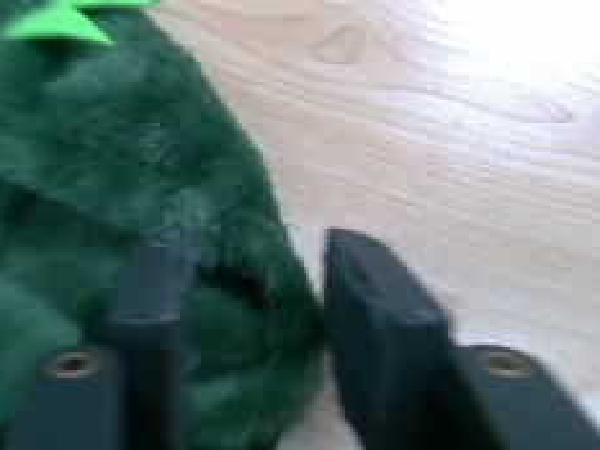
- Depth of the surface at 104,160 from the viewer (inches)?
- It's roughly 3.8in from the lens.
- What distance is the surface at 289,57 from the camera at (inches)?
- Maybe 5.9in.
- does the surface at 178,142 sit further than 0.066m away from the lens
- yep
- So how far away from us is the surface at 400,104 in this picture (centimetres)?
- Its depth is about 14.6cm.
